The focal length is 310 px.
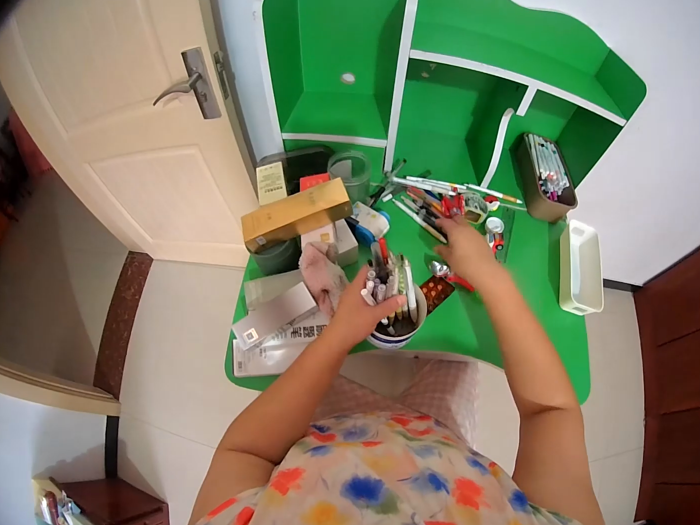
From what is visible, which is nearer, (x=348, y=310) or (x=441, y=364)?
(x=348, y=310)

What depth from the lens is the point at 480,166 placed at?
0.651 m

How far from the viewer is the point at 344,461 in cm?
29.5

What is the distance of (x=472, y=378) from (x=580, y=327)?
276mm

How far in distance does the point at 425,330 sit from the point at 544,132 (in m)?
0.617

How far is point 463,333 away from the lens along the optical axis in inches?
19.89

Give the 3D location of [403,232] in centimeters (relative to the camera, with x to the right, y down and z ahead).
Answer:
(10.5, -6.0, 60.5)

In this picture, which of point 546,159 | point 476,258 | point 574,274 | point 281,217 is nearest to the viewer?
point 476,258

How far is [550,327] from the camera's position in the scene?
19.24 inches

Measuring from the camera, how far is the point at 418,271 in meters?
0.566

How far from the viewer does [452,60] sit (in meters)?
0.390

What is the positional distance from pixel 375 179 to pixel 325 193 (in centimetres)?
24.5

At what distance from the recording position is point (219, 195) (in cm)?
91.8

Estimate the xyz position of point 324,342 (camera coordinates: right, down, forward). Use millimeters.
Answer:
(-37, 108, 407)

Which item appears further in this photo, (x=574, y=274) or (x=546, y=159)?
(x=546, y=159)

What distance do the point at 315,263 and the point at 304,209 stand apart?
3.31 inches

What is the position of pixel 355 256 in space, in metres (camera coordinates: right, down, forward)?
(0.009, -0.011, 0.547)

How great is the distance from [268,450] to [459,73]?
36.78 inches

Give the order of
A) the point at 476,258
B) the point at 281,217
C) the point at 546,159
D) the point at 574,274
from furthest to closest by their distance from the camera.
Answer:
the point at 546,159 > the point at 574,274 > the point at 281,217 > the point at 476,258

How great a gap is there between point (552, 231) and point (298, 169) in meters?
0.739

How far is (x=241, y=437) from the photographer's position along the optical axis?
358 millimetres

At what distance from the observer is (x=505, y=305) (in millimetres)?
355

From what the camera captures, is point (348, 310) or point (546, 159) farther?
point (546, 159)
